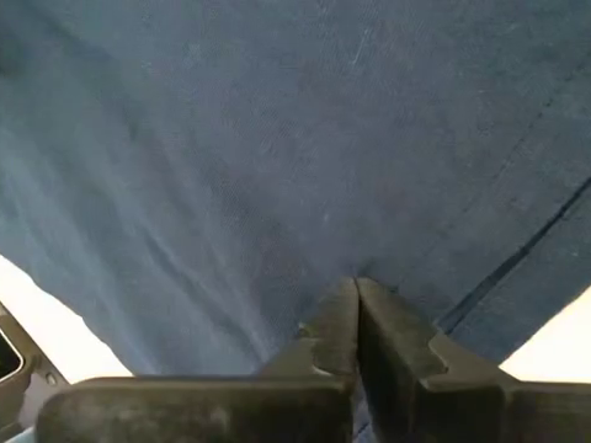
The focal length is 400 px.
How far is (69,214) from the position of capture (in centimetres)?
17.5

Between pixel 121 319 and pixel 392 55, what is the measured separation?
0.503 feet

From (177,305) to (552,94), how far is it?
0.138 meters

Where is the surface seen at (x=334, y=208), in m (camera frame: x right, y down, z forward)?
(0.011, -0.004, 0.109)

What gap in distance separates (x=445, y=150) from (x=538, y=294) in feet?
0.129

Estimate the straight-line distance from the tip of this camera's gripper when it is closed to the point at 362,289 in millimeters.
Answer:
15

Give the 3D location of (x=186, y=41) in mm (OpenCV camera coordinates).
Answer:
(-33, -54, 122)

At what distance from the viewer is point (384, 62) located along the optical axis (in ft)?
0.309

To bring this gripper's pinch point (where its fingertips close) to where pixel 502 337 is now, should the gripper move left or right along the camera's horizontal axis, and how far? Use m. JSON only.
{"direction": "right", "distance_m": 0.032}

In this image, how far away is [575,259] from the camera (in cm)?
8.1

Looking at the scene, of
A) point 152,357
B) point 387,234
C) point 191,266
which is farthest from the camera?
point 152,357

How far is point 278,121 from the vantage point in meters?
0.113

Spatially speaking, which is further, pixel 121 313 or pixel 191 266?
pixel 121 313

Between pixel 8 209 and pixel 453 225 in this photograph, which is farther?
pixel 8 209

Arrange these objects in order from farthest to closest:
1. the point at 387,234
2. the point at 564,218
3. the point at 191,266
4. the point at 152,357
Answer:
1. the point at 152,357
2. the point at 191,266
3. the point at 387,234
4. the point at 564,218

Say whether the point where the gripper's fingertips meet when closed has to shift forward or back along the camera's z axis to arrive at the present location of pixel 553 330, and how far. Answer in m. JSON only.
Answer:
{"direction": "back", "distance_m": 0.022}

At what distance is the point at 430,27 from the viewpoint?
0.087m

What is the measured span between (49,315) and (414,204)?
0.204 m

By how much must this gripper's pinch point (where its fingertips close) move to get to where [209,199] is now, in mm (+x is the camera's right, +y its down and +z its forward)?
(-45, -26, 23)

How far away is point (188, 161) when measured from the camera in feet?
0.437

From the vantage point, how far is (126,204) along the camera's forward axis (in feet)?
0.511

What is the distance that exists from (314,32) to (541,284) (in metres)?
0.082

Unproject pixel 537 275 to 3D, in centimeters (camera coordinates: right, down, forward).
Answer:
(5.5, 1.2, 8.6)

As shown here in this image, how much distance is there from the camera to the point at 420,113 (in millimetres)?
93

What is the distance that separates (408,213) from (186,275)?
8.6 centimetres

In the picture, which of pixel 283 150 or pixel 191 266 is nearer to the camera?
pixel 283 150

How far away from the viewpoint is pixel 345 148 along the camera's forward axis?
0.104 metres
